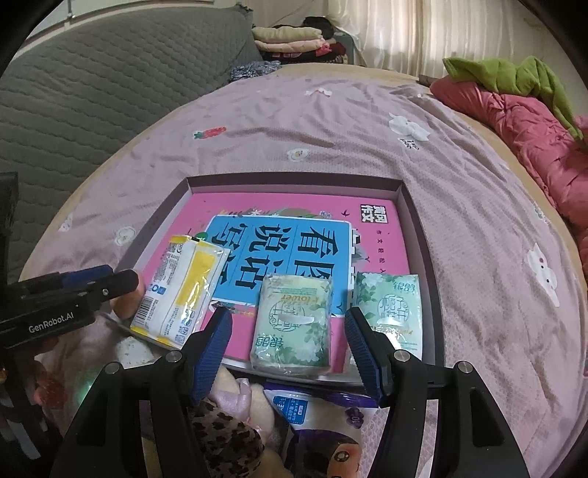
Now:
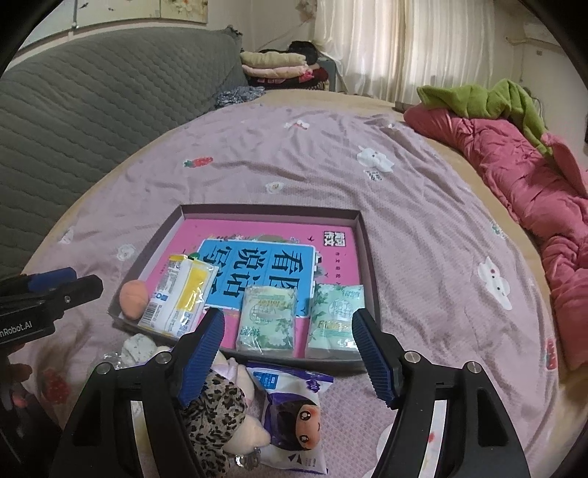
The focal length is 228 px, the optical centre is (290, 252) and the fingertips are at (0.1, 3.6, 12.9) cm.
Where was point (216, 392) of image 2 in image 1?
[218, 440]
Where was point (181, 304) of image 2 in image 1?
[182, 299]
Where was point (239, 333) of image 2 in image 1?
[255, 342]
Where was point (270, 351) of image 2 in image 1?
[297, 369]
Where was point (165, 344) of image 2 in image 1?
[164, 349]
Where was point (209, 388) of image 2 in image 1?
[209, 434]
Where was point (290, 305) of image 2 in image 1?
[325, 303]
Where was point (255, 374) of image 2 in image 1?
[276, 400]
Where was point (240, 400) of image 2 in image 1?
[254, 444]
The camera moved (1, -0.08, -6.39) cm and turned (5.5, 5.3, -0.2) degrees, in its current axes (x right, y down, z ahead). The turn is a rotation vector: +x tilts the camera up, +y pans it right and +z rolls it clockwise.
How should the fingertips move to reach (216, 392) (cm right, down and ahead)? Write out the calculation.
Match in image 1: (218, 440)
Lens distortion: too large to triangulate
Estimated depth: about 12.9 cm
Right of the camera: about -5.1 cm
Down from the camera: about 9.7 cm
From the fingertips = (right, down, depth) - fingertips = (-5.1, 9.7, 12.9) - (0.1, 3.6, 12.9) = (-5.2, 6.1, 0.0) cm
Is that point where the fingertips would close? no
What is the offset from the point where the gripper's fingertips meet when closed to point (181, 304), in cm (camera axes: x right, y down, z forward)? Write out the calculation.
Match in image 1: (182, 299)
Lens distortion: too large to triangulate
Estimated depth: about 23.4 cm
Right of the camera: about -12.4 cm
Down from the camera: about 6.0 cm
From the fingertips = (right, down, depth) - fingertips = (-12.4, 6.0, 23.4) - (0.1, 3.6, 12.9) = (-12.5, 2.4, 10.5) cm
Is that point where the fingertips would close? no
